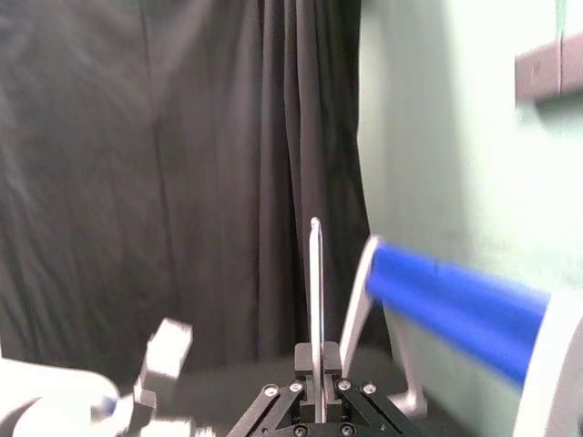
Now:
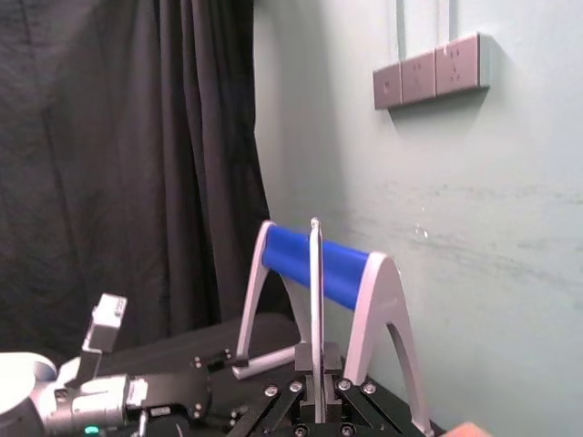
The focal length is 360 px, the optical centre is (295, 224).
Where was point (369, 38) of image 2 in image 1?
[509, 17]
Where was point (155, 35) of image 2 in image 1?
[258, 43]
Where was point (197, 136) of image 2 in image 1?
[295, 143]
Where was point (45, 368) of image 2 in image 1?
[104, 399]
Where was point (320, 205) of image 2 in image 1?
[431, 222]
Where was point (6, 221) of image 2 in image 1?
[117, 227]
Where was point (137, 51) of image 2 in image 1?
[240, 60]
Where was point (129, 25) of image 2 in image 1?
[235, 35]
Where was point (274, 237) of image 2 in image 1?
[384, 259]
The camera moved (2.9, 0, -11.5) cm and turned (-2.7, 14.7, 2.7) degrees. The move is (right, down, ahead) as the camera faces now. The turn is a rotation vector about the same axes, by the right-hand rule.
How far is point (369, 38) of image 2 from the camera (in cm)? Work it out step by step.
Same point in image 1: (509, 17)
Lens distortion: small
With the camera's turn undone = (509, 17) rotated by (2.7, -14.7, -2.7) degrees = (393, 10)
Disparity in y = 10 - 38 = -28 px
Pixels from centre = 10 - 224 = -214 px
Depth = (focal length * move down - pixels from centre * move ahead) / disparity = (360 * 0 - (-214) * (-11.5)) / (-28) = (0 - 2461) / (-28) = -2461 / (-28) = 87.9 cm
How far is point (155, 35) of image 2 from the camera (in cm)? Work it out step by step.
Same point in image 1: (258, 43)
Lens distortion: small
With the camera's turn undone = (258, 43) rotated by (2.7, -14.7, -2.7) degrees = (148, 13)
Disparity in y = 13 - 35 = -22 px
Pixels from centre = 13 - 224 = -211 px
Depth = (focal length * move down - pixels from centre * move ahead) / disparity = (360 * 0 - (-211) * (-11.5)) / (-22) = (0 - 2426.5) / (-22) = -2426.5 / (-22) = 110.3 cm
